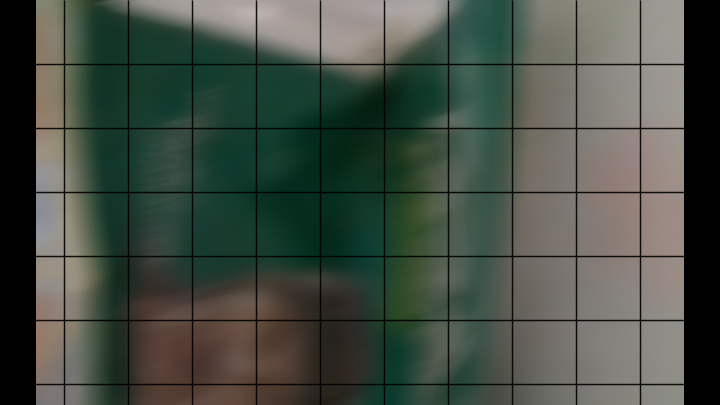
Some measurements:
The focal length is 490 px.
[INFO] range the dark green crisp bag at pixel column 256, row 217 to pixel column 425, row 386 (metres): 0.088
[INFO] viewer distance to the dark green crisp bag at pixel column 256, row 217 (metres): 0.167
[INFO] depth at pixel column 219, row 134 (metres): 0.164
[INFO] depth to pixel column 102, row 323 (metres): 0.172
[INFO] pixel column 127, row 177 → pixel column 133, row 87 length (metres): 0.025
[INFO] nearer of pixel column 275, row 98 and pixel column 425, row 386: pixel column 425, row 386
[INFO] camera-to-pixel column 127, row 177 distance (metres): 0.163
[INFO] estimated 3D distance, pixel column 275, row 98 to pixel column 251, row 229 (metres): 0.040
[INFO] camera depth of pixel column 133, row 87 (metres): 0.160
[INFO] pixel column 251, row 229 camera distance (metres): 0.168
